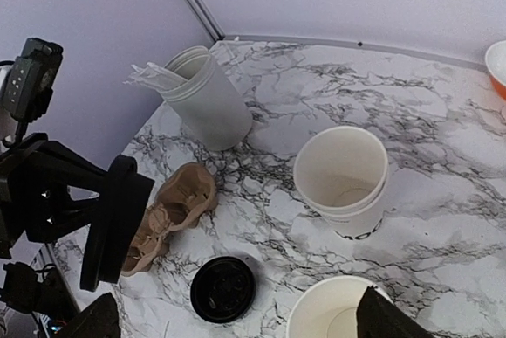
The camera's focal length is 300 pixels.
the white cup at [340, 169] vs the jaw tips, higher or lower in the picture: Higher.
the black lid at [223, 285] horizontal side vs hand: Left.
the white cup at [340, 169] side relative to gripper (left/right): Right.
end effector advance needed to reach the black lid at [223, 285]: 0.20 metres.
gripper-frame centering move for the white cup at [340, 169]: 0.11 metres right, then 0.06 metres down.
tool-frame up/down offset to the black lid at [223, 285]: 0.22 metres down.
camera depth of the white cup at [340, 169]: 0.31 metres.
